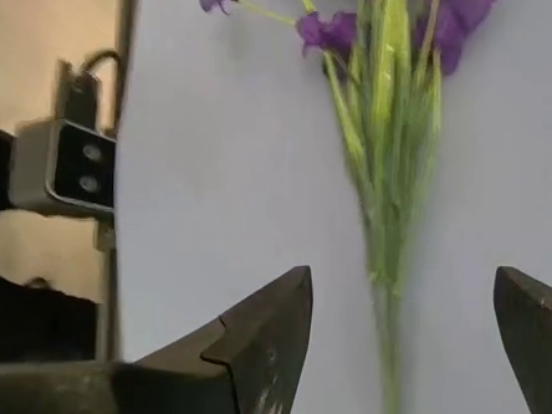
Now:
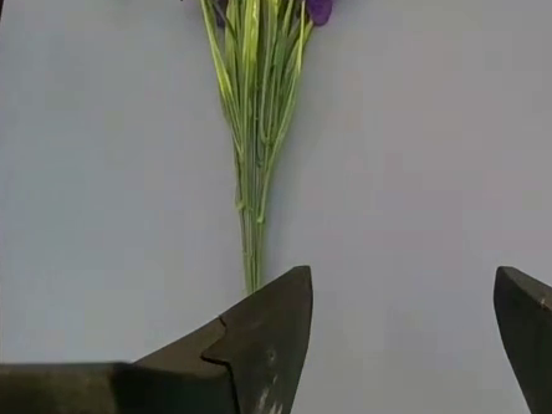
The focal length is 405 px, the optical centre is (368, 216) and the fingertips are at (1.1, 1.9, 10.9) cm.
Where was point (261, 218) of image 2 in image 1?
[398, 290]
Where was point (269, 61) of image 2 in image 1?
[401, 119]
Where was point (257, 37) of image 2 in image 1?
[392, 94]
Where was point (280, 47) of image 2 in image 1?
[414, 104]
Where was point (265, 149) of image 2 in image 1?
[397, 212]
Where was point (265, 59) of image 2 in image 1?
[397, 117]
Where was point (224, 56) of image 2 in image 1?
[350, 113]
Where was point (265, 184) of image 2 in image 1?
[400, 253]
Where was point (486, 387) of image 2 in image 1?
out of view
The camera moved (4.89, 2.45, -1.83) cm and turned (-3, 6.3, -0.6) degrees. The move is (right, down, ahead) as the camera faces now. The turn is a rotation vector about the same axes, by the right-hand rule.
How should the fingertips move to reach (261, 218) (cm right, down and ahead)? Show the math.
Same point in image 1: (398, 290)
Lens distortion: small
With the camera's turn undone = (398, 290) rotated by (3, -6.3, 0.6) degrees = (353, 268)
Shift in x = 353 - 261 = 92 px
Pixels from centre = 353 - 368 = -15 px
Depth = (focal length * move right - pixels from centre * move ahead) / shift = (405 * 4.89 - (-15) * (-1.83)) / 92 = (1980.45 - 27.45) / 92 = 1953 / 92 = 21.2 cm
Right of the camera = (x - centre x) * depth / focal length = (261 - 368) * 21.2 / 405 = -5.6 cm
Down from the camera = (y - centre y) * depth / focal length = (218 - 216) * 21.2 / 405 = 0.1 cm
From the fingertips = (right, down, depth) - fingertips = (-5.6, 0.1, 21.2) - (1.1, 1.9, 10.9) = (-6.7, -1.8, 10.3) cm
Is that point where the fingertips would close? no
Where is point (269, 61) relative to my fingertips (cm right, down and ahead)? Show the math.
Same point in image 1: (401, 119)
Lens distortion: small
With the camera's turn undone = (401, 119) rotated by (3, -6.3, 0.6) degrees = (358, 97)
Shift in x = 358 - 269 = 89 px
Pixels from centre = 358 - 368 = -10 px
Depth = (focal length * move right - pixels from centre * move ahead) / shift = (405 * 4.89 - (-10) * (-1.83)) / 89 = (1980.45 - 18.3) / 89 = 1962.15 / 89 = 22.0 cm
Right of the camera = (x - centre x) * depth / focal length = (269 - 368) * 22.0 / 405 = -5.4 cm
Down from the camera = (y - centre y) * depth / focal length = (61 - 216) * 22.0 / 405 = -8.4 cm
From the fingertips = (right, down, depth) - fingertips = (-5.4, -8.4, 22.0) - (1.1, 1.9, 10.9) = (-6.5, -10.3, 11.1) cm
Is that point where the fingertips would close? no
